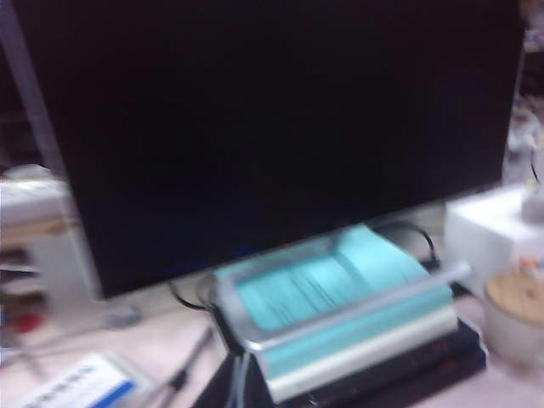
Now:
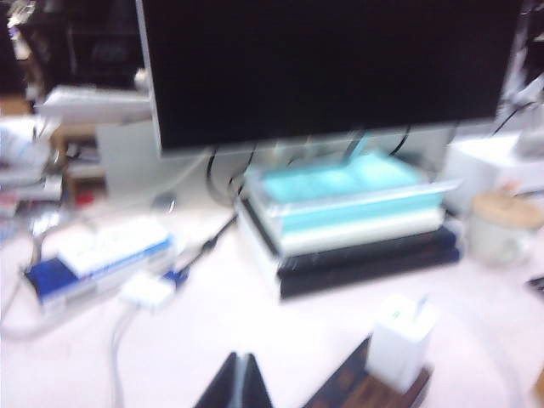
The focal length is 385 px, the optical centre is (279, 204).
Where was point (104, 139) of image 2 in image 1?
[42, 254]
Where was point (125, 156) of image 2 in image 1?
[69, 272]
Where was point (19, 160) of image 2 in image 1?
out of view
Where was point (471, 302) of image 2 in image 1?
out of view
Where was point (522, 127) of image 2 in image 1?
[521, 176]
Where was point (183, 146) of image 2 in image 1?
[126, 285]
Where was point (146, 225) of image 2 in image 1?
[98, 361]
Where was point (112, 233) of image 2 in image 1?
[55, 379]
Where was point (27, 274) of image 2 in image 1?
out of view
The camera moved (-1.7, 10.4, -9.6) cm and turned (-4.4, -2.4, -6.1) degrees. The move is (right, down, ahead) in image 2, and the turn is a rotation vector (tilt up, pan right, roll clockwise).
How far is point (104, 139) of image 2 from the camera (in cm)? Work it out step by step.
Same point in image 1: (42, 254)
Lens distortion: small
Without the rotation = (42, 254) rotated by (4.4, 2.4, 6.1) degrees = (62, 200)
Shift in y = 200 - 139 = 61 px
Pixels from centre = 200 - 204 = -4 px
Depth = (focal length · move down - pixels from centre · move ahead) / shift = (385 · 10.4 - (-4) · (-9.6)) / 61 = (4004 - 38.4) / 61 = 3965.6 / 61 = 65.0 cm
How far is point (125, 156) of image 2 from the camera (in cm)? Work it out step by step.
Same point in image 1: (69, 272)
Lens distortion: small
Without the rotation = (69, 272) rotated by (4.4, 2.4, 6.1) degrees = (87, 220)
Shift in y = 220 - 156 = 64 px
Pixels from centre = 220 - 204 = 16 px
Depth = (focal length · move down - pixels from centre · move ahead) / shift = (385 · 10.4 - 16 · (-9.6)) / 64 = (4004 - (-153.6)) / 64 = 4157.6 / 64 = 65.0 cm
